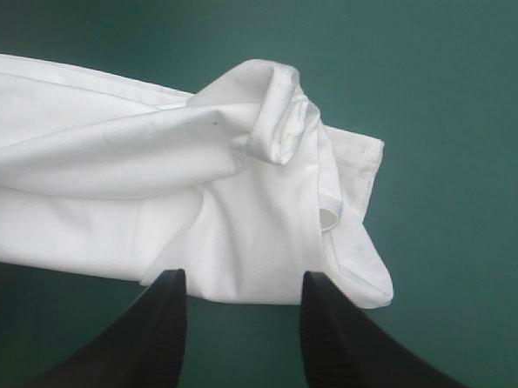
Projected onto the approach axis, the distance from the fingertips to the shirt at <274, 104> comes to 12cm.
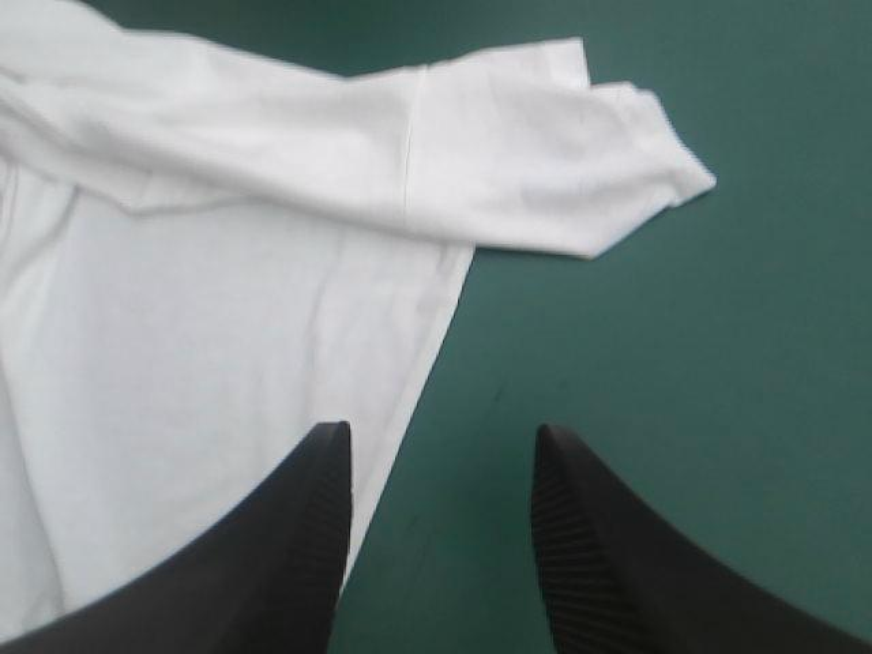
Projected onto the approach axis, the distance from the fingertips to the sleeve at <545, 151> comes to 30cm.
